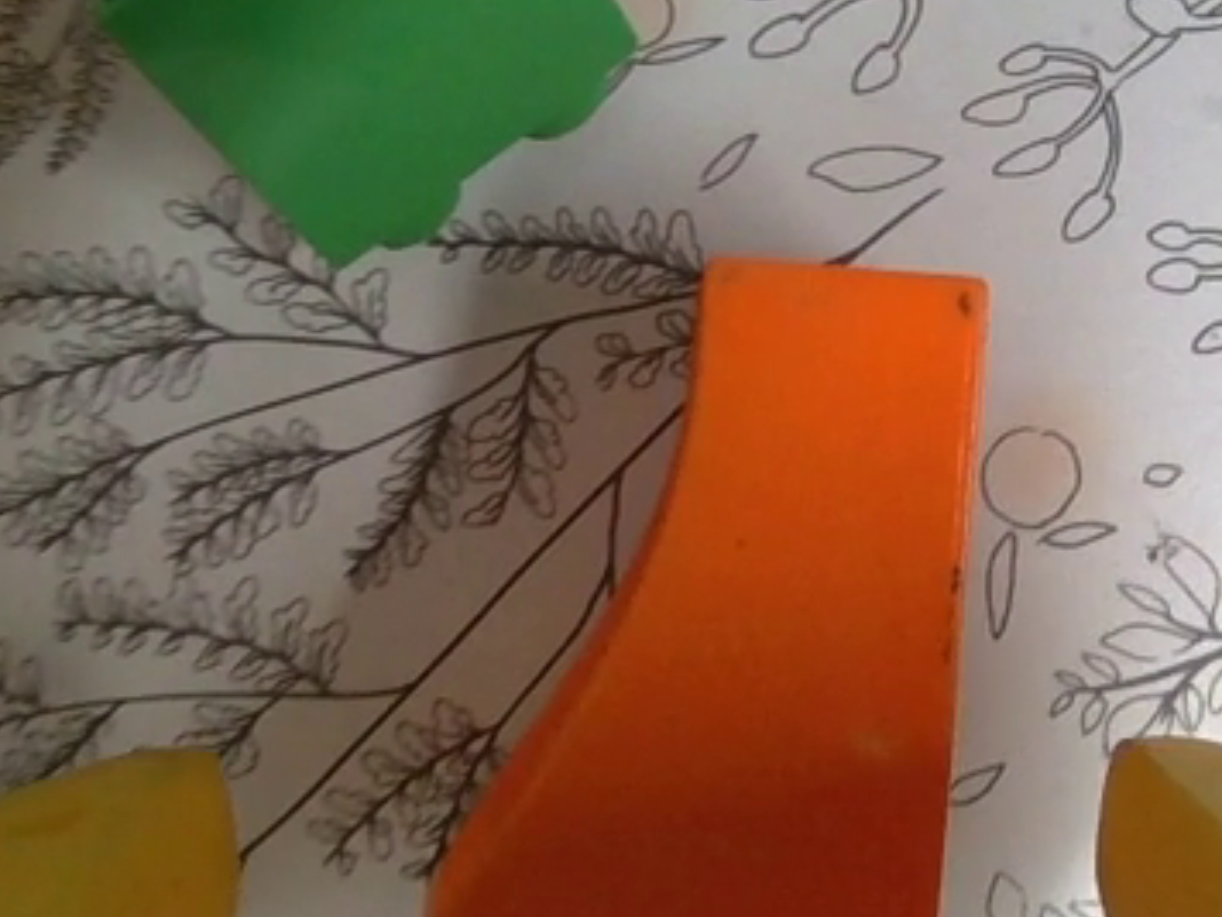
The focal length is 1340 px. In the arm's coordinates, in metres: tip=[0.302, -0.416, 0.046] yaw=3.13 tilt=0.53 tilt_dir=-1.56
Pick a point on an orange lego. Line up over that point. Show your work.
Orange lego: pixel (684, 911)
Going straight down, the gripper lands at: (672, 804)
Gap right in the picture ≈ 0.001 m
Gap up in the picture ≈ -0.006 m
Picture right, in the arm's axes = (cos(yaw), sin(yaw)) = (cos(3.13), sin(3.13)) = (-1.000, 0.012)
Picture up, in the arm's axes = (-sin(yaw), cos(yaw)) = (-0.012, -1.000)
Move = gap right * picture right + gap up * picture up = 0.001 * (-1.000, 0.012) + (-0.006) * (-0.012, -1.000) = (-0.001, 0.006) m
Goal = tip + move = (0.302, -0.416) + (-0.001, 0.006) = (0.301, -0.410) m
Distance to move = sqrt((-0.001)^2 + 0.006^2) = 0.006 m
Lined up before the move (within 0.02 m)? 0.006 < 0.02, so yes
